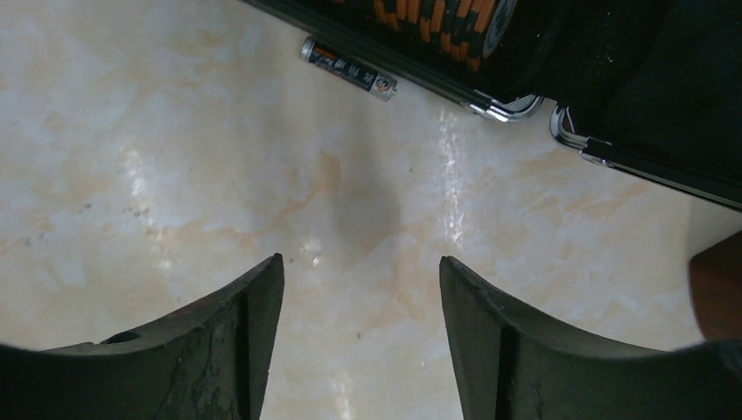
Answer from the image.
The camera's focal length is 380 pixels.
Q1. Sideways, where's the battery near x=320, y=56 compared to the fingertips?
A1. left by 0.7 inches

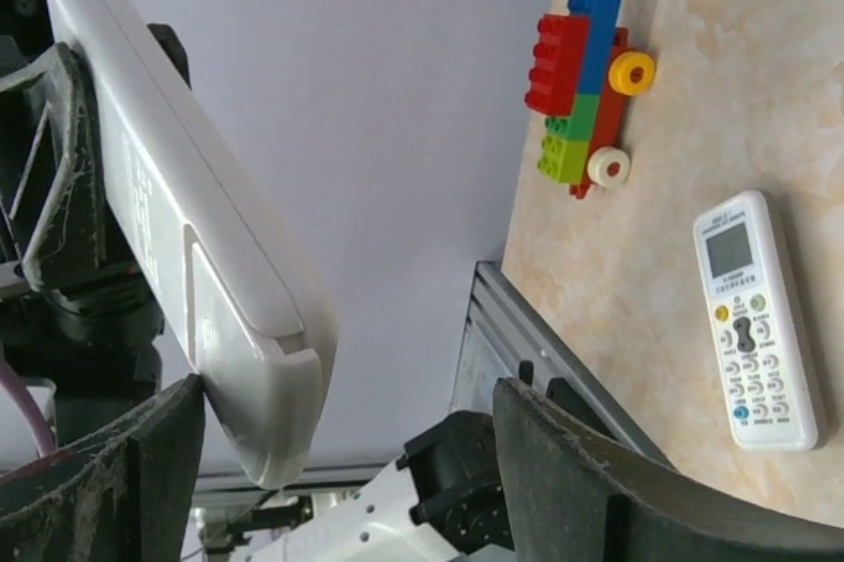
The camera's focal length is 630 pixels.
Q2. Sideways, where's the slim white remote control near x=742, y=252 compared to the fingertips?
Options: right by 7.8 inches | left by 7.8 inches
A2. right by 7.8 inches

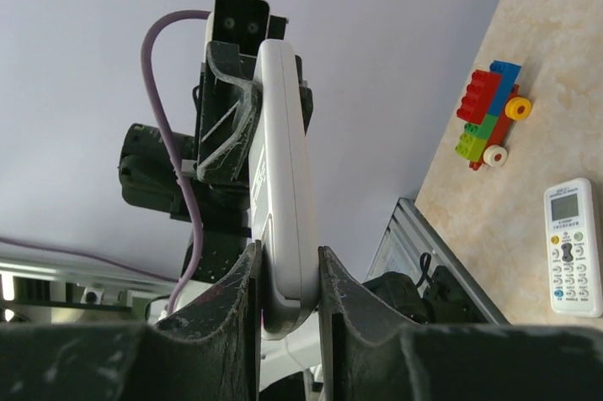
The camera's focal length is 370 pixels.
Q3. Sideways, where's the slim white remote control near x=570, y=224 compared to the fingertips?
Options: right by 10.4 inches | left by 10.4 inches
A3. right by 10.4 inches

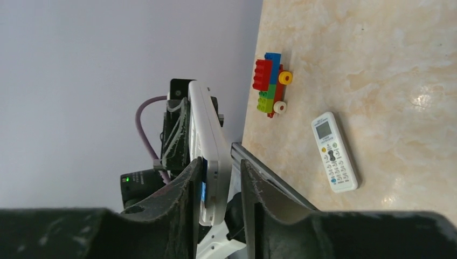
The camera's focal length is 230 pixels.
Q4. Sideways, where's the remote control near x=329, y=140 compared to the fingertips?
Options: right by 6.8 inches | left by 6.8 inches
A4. right by 6.8 inches

